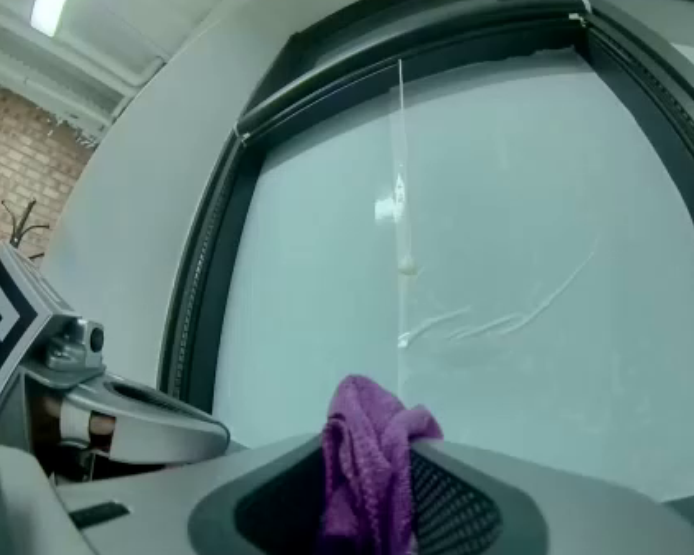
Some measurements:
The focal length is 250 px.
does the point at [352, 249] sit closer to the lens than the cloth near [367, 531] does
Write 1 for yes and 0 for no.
0
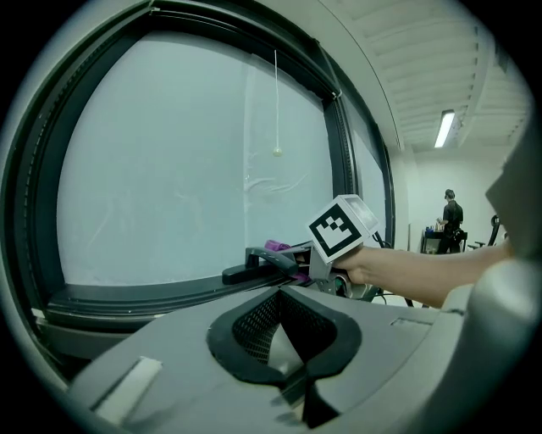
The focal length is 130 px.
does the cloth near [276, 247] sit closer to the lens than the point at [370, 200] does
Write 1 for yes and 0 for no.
1
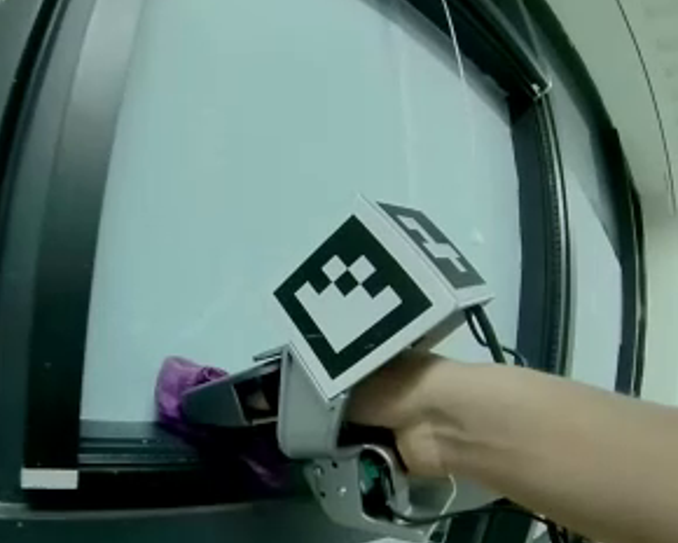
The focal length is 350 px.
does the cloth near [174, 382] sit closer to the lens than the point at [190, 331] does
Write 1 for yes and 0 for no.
1
